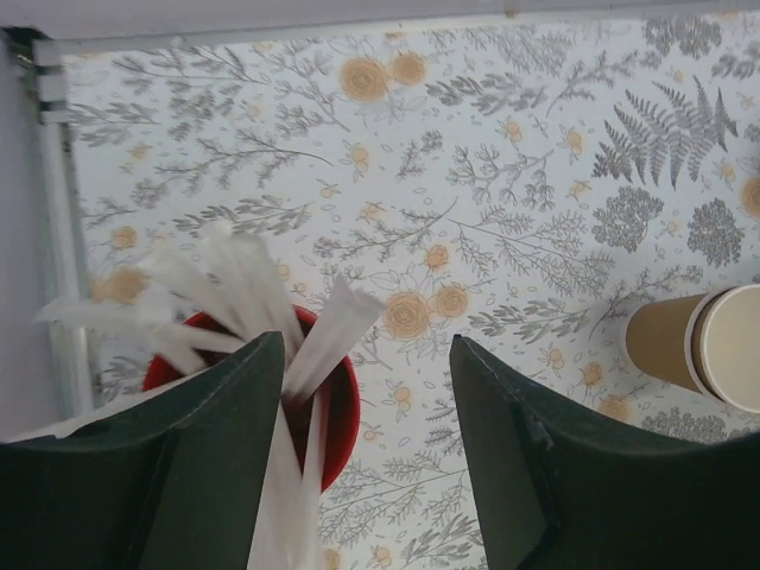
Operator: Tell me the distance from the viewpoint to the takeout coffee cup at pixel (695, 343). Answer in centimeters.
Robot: About 31.4 cm
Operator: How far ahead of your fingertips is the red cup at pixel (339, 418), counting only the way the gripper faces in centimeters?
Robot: About 2.9 cm
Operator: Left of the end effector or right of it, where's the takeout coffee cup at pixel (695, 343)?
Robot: Right
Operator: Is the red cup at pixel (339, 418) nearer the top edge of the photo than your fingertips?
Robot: No
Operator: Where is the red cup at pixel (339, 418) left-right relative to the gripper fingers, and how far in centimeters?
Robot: 1.6 cm to the left
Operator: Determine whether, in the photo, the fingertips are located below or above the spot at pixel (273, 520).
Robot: Above
